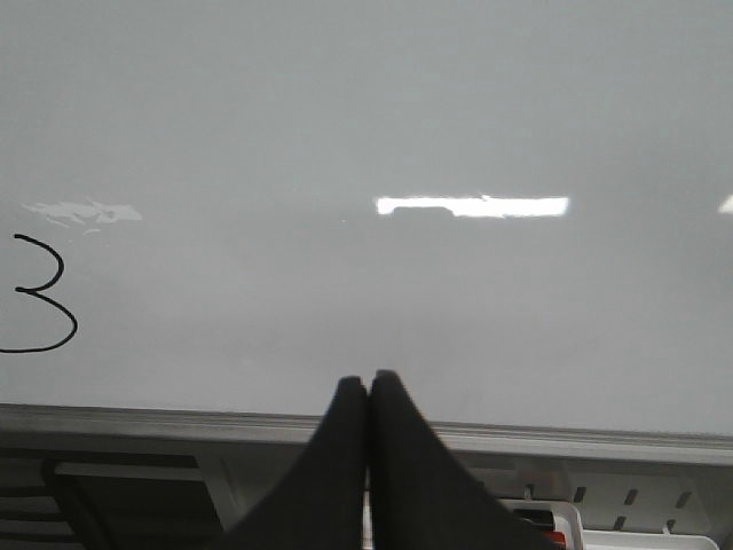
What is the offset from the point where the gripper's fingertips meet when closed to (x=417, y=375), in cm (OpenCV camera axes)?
(2.9, 4.0, 24.1)

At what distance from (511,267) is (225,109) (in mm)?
200

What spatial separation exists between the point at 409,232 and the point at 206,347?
0.154 meters

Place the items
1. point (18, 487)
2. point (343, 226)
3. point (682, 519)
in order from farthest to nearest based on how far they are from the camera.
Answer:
1. point (18, 487)
2. point (682, 519)
3. point (343, 226)

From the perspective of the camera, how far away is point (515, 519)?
6.7 centimetres

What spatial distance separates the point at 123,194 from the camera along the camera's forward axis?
36.3cm

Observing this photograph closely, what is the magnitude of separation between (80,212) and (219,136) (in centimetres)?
10.7

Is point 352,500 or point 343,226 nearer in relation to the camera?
point 352,500

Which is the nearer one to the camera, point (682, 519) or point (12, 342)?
point (12, 342)

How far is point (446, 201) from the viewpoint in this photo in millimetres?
339

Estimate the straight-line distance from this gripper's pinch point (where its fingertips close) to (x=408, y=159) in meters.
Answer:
0.240

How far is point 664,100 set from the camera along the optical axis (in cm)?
31.4

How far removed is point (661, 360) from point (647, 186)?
0.348 feet

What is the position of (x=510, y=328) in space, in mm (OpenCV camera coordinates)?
(86, 40, 348)

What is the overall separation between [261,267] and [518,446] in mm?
198

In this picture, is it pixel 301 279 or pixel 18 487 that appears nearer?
pixel 301 279

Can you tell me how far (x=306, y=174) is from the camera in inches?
13.63

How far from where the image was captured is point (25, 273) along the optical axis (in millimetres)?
379

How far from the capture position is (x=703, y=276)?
1.086ft

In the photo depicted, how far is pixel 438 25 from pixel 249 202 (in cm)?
15.4

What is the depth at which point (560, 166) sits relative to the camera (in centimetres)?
32.7

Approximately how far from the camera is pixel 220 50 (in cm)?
34.0

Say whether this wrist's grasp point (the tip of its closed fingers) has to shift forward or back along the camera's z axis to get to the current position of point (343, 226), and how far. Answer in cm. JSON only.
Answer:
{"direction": "forward", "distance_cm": 23.1}

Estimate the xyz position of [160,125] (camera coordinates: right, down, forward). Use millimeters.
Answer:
(-132, -86, 353)

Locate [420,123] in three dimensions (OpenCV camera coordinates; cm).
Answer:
(2.9, -8.3, 33.2)

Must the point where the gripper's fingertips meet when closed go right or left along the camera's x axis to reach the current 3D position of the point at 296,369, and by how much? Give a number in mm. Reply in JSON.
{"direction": "left", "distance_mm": 50}

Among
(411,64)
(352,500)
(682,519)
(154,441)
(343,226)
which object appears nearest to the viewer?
(352,500)
